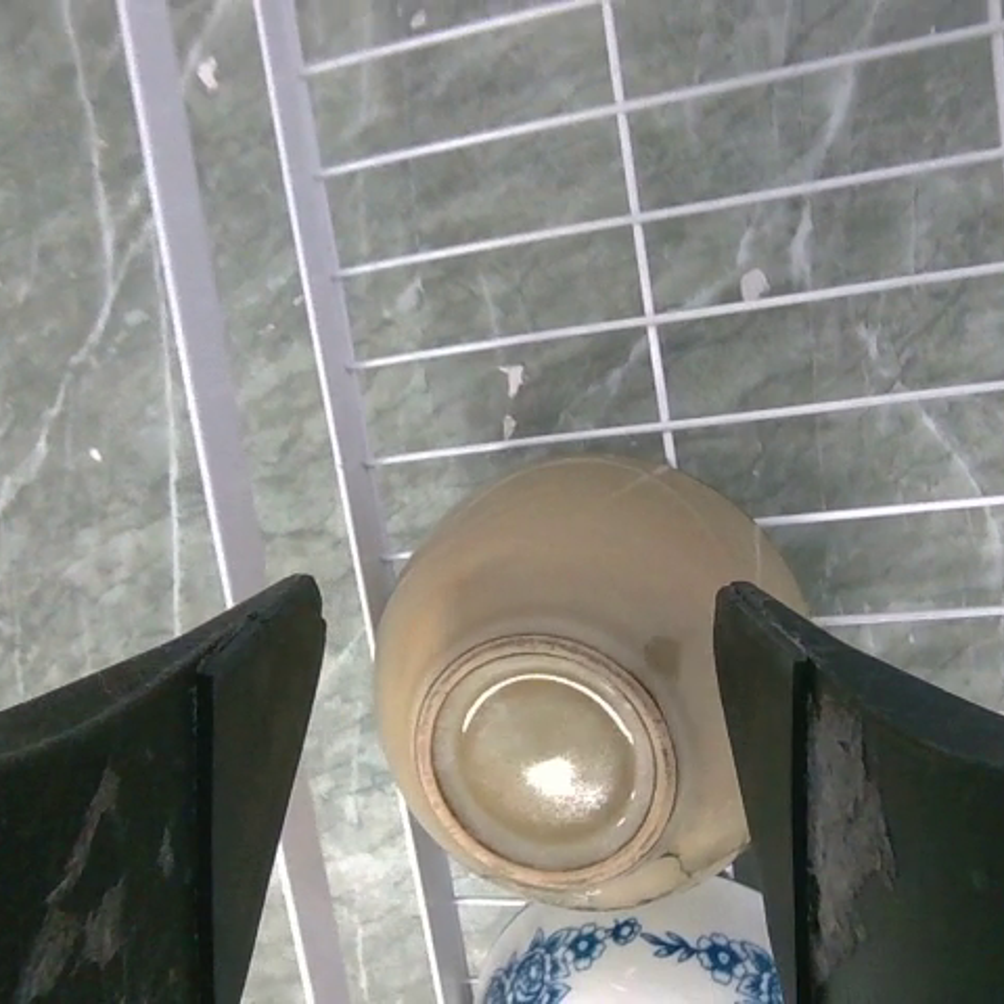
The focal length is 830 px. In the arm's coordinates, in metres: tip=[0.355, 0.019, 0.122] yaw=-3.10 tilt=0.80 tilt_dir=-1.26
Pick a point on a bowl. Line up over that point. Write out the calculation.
Bowl: pixel (693, 946)
Where the gripper would land: (557, 568)
Offset right in the picture ≈ 0.028 m
Offset up in the picture ≈ -0.097 m
Picture right, in the arm's axes = (cos(yaw), sin(yaw)) = (cos(-3.10), sin(-3.10)) = (-0.999, -0.042)
Picture up, in the arm's axes = (-sin(yaw), cos(yaw)) = (0.042, -0.999)
Move = offset right × picture right + offset up × picture up = 0.028 × (-0.999, -0.042) + (-0.097) × (0.042, -0.999) = (-0.032, 0.096) m
Target = tip + move = (0.355, 0.019) + (-0.032, 0.096) = (0.323, 0.115) m
Length of the move = √((-0.032)² + 0.096²) = 0.101 m
Lined up before the move (within 0.02 m)? 0.101 ≥ 0.02, so no
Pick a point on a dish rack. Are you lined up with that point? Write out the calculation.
Dish rack: pixel (354, 469)
Where the gripper would land: (557, 568)
Offset right in the picture ≈ -0.067 m
Offset up in the picture ≈ 0.015 m
Picture right, in the arm's axes = (cos(yaw), sin(yaw)) = (cos(-3.10), sin(-3.10)) = (-0.999, -0.042)
Picture up, in the arm's axes = (-sin(yaw), cos(yaw)) = (0.042, -0.999)
Move = offset right × picture right + offset up × picture up = -0.067 × (-0.999, -0.042) + 0.015 × (0.042, -0.999) = (0.068, -0.012) m
Target = tip + move = (0.355, 0.019) + (0.068, -0.012) = (0.423, 0.007) m
Length of the move = √(0.068² + (-0.012)²) = 0.069 m
Lined up (within 0.02 m)? 0.069 ≥ 0.02, so no
